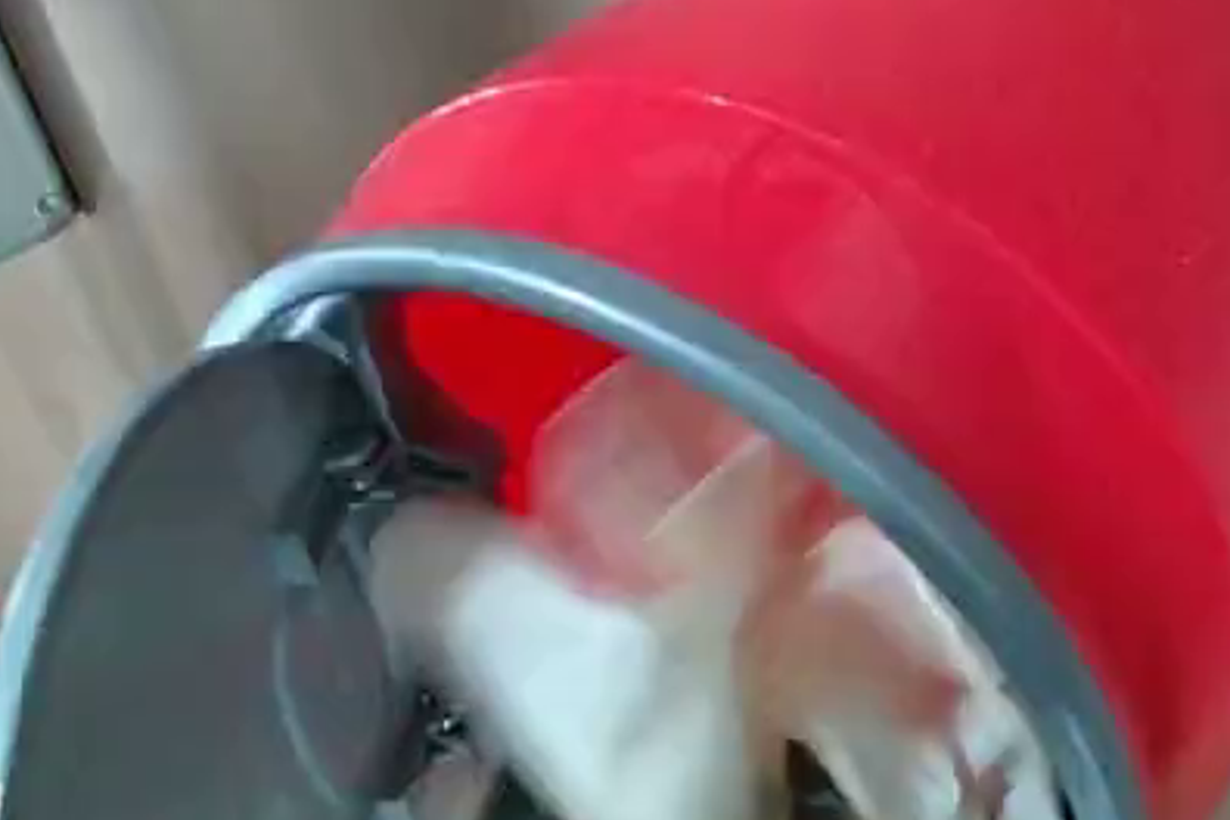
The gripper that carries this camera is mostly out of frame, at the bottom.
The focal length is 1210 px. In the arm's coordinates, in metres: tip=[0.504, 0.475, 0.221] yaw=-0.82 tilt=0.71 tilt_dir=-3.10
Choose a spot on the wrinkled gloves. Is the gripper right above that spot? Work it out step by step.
Wrinkled gloves: pixel (647, 678)
Where the gripper would land: (680, 792)
Gap right in the image ≈ -0.006 m
Gap up in the image ≈ 0.016 m
Image right, in the arm's axes = (cos(yaw), sin(yaw)) = (cos(-0.82), sin(-0.82)) = (0.682, -0.731)
Image up, in the arm's axes = (-sin(yaw), cos(yaw)) = (0.731, 0.682)
Move = gap right · image right + gap up · image up = -0.006 · (0.682, -0.731) + 0.016 · (0.731, 0.682) = (0.008, 0.015) m
Target = tip + move = (0.504, 0.475) + (0.008, 0.015) = (0.512, 0.490) m
Length of the move = √(0.008² + 0.015²) = 0.017 m
Lined up (within 0.02 m)? 0.017 < 0.02, so yes
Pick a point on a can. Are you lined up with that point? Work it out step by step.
Can: pixel (1051, 181)
Where the gripper would land: (680, 792)
Gap right in the image ≈ 0.019 m
Gap up in the image ≈ 0.060 m
Image right, in the arm's axes = (cos(yaw), sin(yaw)) = (cos(-0.82), sin(-0.82)) = (0.682, -0.731)
Image up, in the arm's axes = (-sin(yaw), cos(yaw)) = (0.731, 0.682)
Move = gap right · image right + gap up · image up = 0.019 · (0.682, -0.731) + 0.060 · (0.731, 0.682) = (0.057, 0.027) m
Target = tip + move = (0.504, 0.475) + (0.057, 0.027) = (0.561, 0.502) m
Length of the move = √(0.057² + 0.027²) = 0.063 m
Lined up (within 0.02 m)? 0.063 ≥ 0.02, so no
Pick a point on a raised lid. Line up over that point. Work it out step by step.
Raised lid: pixel (153, 678)
Where the gripper would land: (680, 792)
Gap right in the image ≈ -0.056 m
Gap up in the image ≈ 0.021 m
Image right, in the arm's axes = (cos(yaw), sin(yaw)) = (cos(-0.82), sin(-0.82)) = (0.682, -0.731)
Image up, in the arm's axes = (-sin(yaw), cos(yaw)) = (0.731, 0.682)
Move = gap right · image right + gap up · image up = -0.056 · (0.682, -0.731) + 0.021 · (0.731, 0.682) = (-0.023, 0.055) m
Target = tip + move = (0.504, 0.475) + (-0.023, 0.055) = (0.481, 0.530) m
Length of the move = √((-0.023)² + 0.055²) = 0.060 m
Lined up before moving (within 0.02 m)? 0.060 ≥ 0.02, so no
